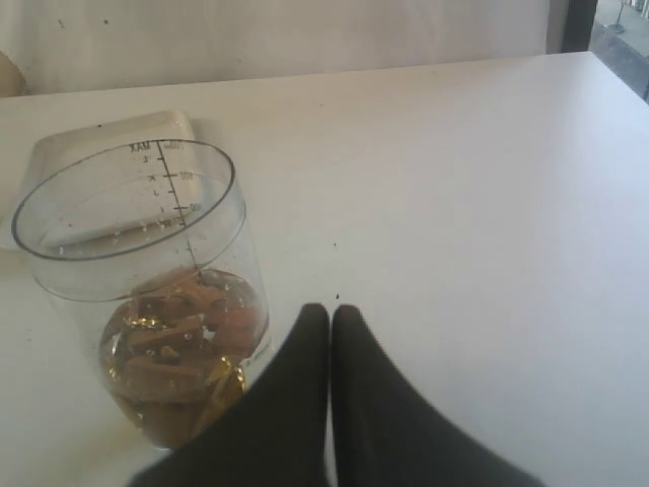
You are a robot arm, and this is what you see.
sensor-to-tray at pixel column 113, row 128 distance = 60 cm
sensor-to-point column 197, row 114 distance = 65 cm
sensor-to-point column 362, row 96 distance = 64 cm
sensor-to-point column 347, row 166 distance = 51 cm
